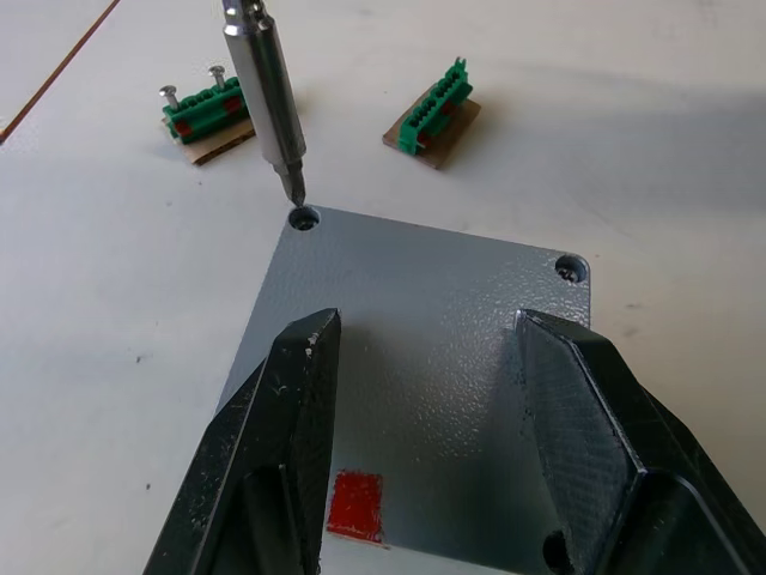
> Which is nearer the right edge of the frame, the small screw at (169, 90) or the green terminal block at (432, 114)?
the green terminal block
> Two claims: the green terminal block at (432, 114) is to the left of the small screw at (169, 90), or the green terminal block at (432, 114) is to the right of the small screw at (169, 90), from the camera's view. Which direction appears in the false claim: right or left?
left
